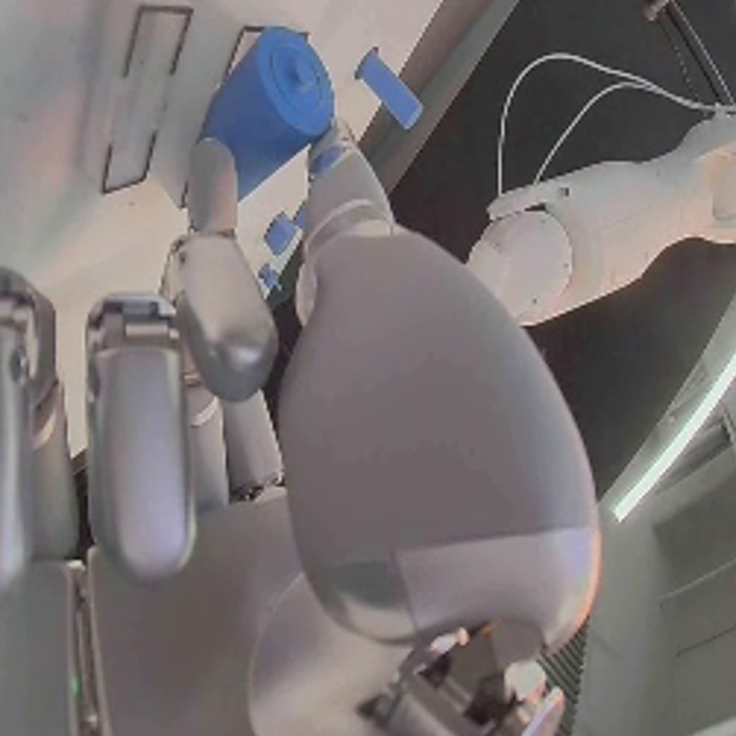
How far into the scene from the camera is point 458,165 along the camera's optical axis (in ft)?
2.38

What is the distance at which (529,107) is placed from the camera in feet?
2.07

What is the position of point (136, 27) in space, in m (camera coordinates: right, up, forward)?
(-0.057, 0.068, 0.072)

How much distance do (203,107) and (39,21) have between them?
6.1 cm

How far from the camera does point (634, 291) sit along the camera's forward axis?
902 mm

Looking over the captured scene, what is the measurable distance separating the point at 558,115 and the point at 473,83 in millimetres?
165

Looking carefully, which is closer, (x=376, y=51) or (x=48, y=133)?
(x=48, y=133)

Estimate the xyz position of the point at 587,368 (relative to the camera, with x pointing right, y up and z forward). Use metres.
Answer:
(0.591, -0.021, 1.006)

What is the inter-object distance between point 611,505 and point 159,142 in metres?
2.42

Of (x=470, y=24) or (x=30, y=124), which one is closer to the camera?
(x=30, y=124)

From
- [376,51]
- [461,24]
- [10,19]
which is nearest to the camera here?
[10,19]

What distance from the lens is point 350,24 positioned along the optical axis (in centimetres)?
17.4

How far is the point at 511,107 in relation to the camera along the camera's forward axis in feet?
2.12

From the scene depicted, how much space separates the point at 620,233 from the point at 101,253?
444mm

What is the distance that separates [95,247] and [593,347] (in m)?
1.10

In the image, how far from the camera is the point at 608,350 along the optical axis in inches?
38.44

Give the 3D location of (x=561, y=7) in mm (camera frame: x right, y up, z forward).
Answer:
(363, 469, 531)

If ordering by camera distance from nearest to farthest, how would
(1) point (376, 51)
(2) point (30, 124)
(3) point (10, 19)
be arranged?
(3) point (10, 19), (2) point (30, 124), (1) point (376, 51)

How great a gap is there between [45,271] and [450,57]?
464 mm

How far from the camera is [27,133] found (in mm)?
73

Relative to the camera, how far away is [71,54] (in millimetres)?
69

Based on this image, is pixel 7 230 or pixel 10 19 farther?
pixel 7 230

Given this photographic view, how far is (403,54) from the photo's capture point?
26.6 centimetres
